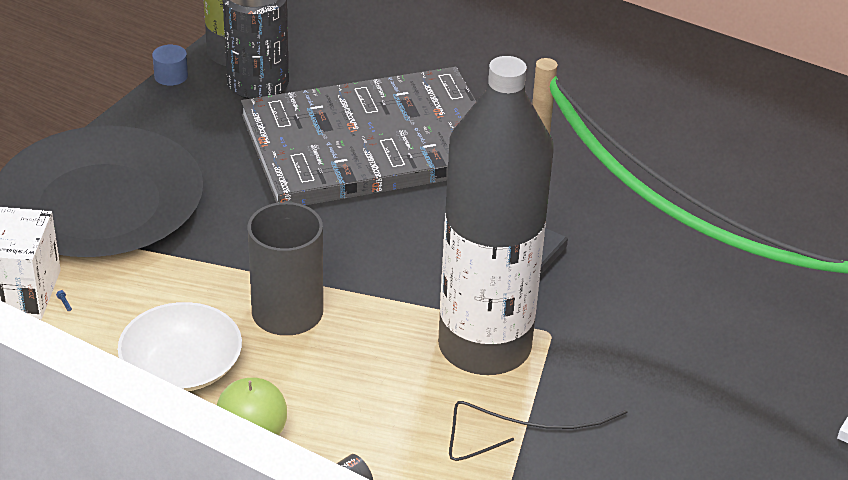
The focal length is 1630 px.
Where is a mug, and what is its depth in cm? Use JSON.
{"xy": [286, 271], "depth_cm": 146.4}
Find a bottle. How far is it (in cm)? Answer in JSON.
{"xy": [494, 226], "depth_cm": 137.0}
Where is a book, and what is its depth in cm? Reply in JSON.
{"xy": [357, 135], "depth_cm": 172.3}
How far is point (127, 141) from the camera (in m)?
1.71
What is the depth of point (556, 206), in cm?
167.6
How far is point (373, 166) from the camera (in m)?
1.68
